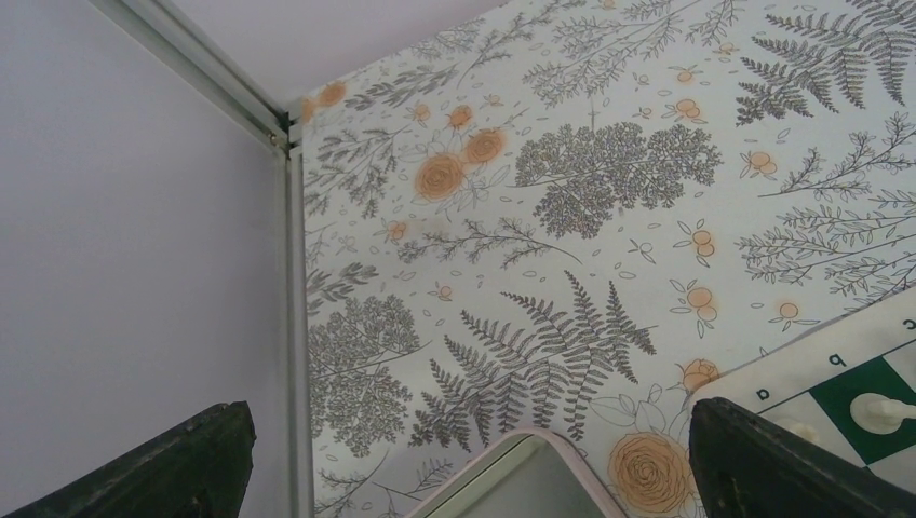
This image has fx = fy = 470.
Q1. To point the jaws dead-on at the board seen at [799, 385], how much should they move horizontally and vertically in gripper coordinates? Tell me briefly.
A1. The gripper should go 165 millimetres right and 83 millimetres down.

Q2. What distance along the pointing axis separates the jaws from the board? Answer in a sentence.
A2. Moving straight along its axis, the tool tip reaches the level of the board after 112 millimetres.

